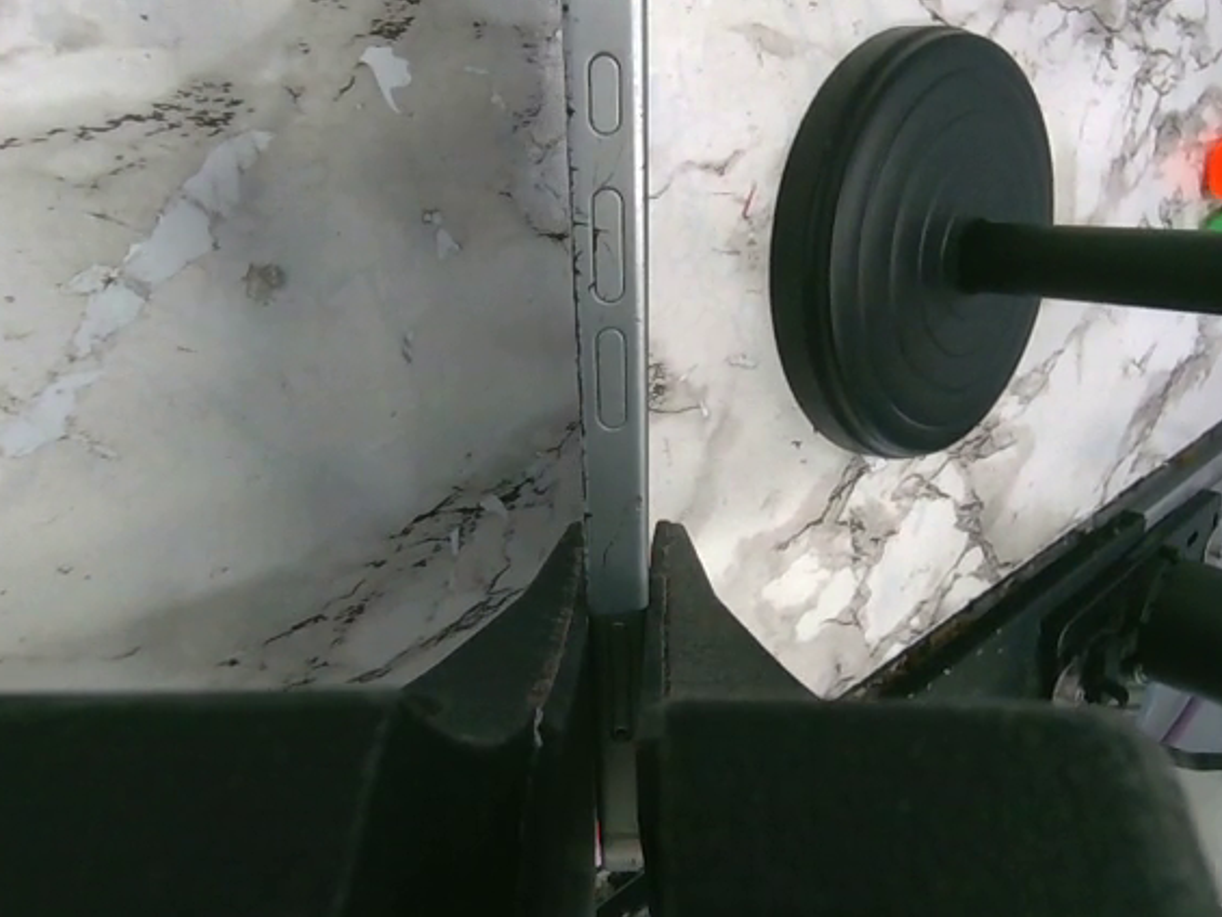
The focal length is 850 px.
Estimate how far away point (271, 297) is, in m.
0.126
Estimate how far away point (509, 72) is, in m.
0.144
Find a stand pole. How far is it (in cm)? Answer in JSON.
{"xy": [1160, 267], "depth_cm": 18.2}
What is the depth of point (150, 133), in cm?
11.2
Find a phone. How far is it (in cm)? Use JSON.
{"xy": [608, 232], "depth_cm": 8.7}
